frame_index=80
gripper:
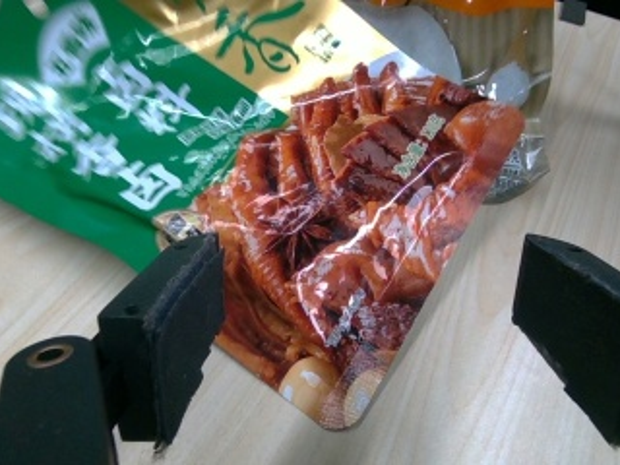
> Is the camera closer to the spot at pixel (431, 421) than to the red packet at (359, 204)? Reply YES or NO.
YES.
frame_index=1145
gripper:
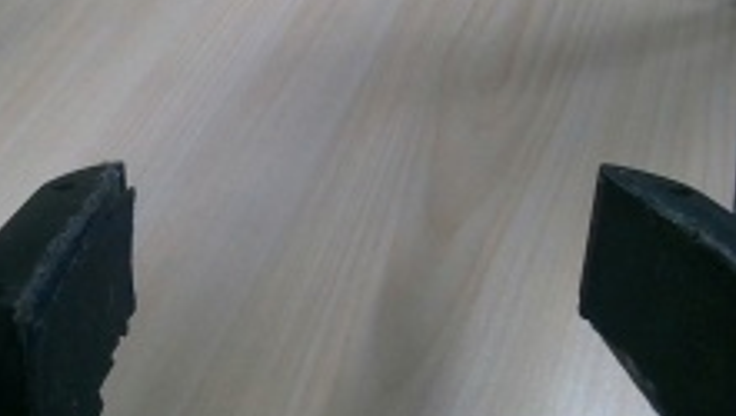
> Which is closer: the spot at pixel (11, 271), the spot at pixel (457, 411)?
The spot at pixel (11, 271).
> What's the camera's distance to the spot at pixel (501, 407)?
0.164m.
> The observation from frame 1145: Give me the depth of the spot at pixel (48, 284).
0.070m.
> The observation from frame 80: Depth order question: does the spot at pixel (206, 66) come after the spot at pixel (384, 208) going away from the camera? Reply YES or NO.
YES.
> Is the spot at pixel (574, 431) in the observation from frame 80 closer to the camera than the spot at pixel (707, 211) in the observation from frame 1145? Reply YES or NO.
NO.
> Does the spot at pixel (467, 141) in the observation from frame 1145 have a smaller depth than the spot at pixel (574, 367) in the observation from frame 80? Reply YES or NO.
NO.
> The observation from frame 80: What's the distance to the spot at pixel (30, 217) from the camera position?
0.192m.
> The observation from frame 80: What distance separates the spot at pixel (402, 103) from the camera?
0.192m.
